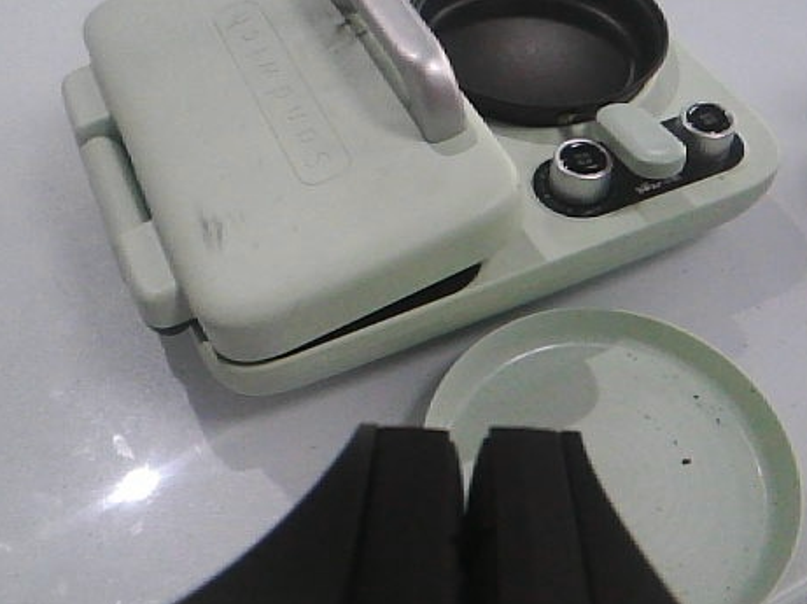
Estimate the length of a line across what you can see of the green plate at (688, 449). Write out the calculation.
True span ≈ 18.2 cm
Edges: (484, 338), (793, 549)
Apparent span = sqrt((793 - 484)^2 + (549 - 338)^2) = 374 px
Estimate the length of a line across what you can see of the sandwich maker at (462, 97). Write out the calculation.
True span ≈ 35.7 cm
Edges: (107, 229), (664, 23)
Apparent span = sqrt((664 - 107)^2 + (229 - 23)^2) = 594 px
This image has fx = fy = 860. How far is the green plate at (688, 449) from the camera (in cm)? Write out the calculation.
Distance from the camera = focal length * true span / apparent span = 860 * 18.2 / 374 = 41.9 cm
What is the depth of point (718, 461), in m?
0.441
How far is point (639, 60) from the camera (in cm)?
55.6
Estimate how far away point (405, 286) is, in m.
0.405
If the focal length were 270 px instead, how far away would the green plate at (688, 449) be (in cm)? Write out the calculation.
Distance from the camera = focal length * true span / apparent span = 270 * 18.2 / 374 = 13.1 cm
